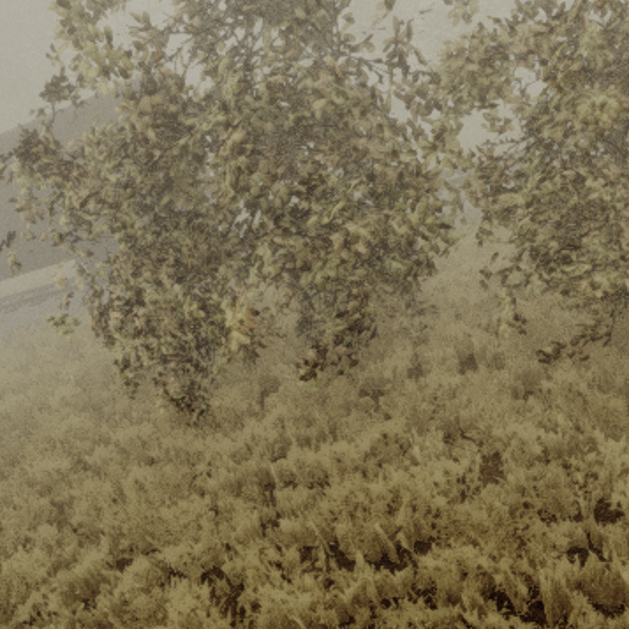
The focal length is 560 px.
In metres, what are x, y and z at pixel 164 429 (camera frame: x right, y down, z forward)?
(-2.02, 1.55, 7.22)

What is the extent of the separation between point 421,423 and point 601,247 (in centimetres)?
242

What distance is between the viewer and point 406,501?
186 inches

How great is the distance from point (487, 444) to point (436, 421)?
1.81ft

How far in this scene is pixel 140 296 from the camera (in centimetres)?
691

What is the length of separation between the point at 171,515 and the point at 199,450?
1155 mm

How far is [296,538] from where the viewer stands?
17.1 feet

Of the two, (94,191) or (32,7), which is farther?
(32,7)

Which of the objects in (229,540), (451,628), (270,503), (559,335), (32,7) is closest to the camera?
(451,628)

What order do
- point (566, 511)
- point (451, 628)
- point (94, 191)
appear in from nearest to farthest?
point (451, 628) → point (566, 511) → point (94, 191)

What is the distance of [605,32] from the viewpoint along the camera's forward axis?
5180 millimetres

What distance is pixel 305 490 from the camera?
5573 mm

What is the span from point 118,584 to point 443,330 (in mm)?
5374

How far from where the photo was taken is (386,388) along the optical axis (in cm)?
716

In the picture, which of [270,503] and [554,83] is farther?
[270,503]

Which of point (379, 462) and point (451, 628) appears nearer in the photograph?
point (451, 628)

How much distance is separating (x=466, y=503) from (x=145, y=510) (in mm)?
3090

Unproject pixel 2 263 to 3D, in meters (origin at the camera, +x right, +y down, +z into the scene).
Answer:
(-9.52, -1.52, 16.29)

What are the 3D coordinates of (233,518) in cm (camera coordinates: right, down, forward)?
(-82, 204, 537)

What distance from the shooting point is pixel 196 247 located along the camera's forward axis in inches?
280

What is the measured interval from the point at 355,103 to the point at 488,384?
3.24 m

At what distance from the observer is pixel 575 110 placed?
4.97 metres

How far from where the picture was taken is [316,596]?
165 inches
